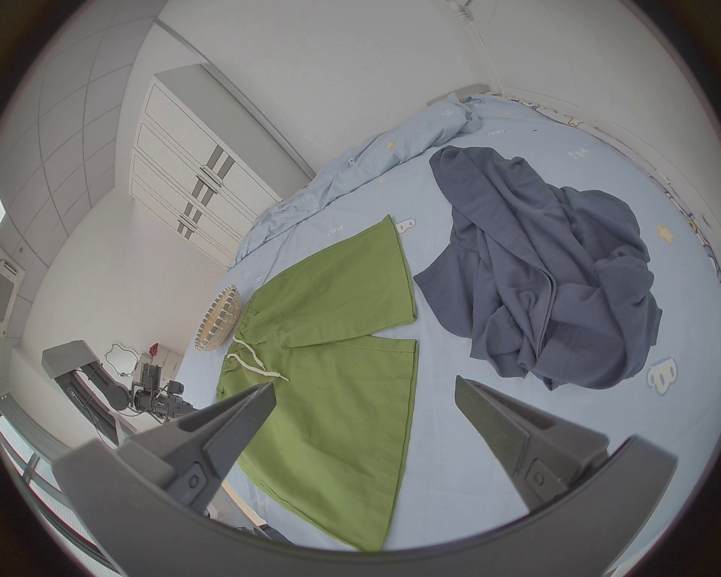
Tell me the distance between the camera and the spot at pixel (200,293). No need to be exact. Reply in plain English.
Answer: 219 centimeters.
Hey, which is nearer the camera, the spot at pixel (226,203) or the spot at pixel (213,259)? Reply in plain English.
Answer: The spot at pixel (226,203) is closer to the camera.
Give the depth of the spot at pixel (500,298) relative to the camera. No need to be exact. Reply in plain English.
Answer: Close to 18 centimeters.
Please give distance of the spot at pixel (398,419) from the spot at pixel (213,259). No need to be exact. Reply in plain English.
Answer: I get 280 centimeters.
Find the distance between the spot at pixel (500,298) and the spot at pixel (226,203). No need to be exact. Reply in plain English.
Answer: Looks like 196 centimeters.
